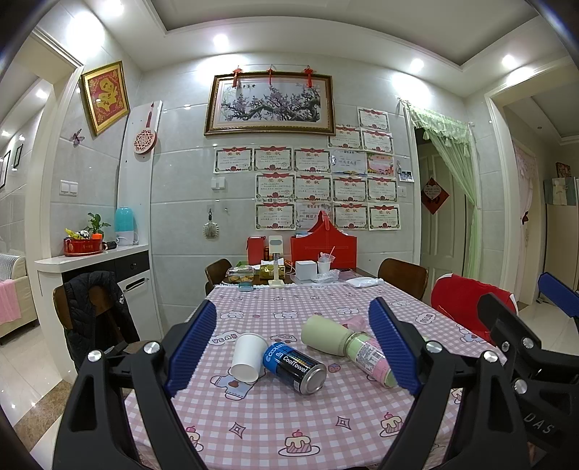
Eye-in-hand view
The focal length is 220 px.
Input: How far do you reckon the pink checked tablecloth at x=289, y=426 is from the blue can at x=293, y=367?
Output: About 11 centimeters apart.
Input: Which is nearer in depth, the pink checked tablecloth at x=289, y=426 or the blue can at x=293, y=367?
Output: The pink checked tablecloth is in front.
Input: How far does the white paper cup at x=246, y=357 lie from the point of view of this shot?
Output: 37 centimeters, roughly.
Input: Tell me the distance from the viewpoint to the point at x=308, y=274.
Output: 115 centimeters, roughly.
Input: How far is it from the white paper cup at x=246, y=357 over to the point at x=219, y=136?
Output: Best guess: 153 centimeters.
Input: Work out how far the point at x=241, y=127 is from the camera's viewpoint.
Output: Somewhere near 145 centimeters.
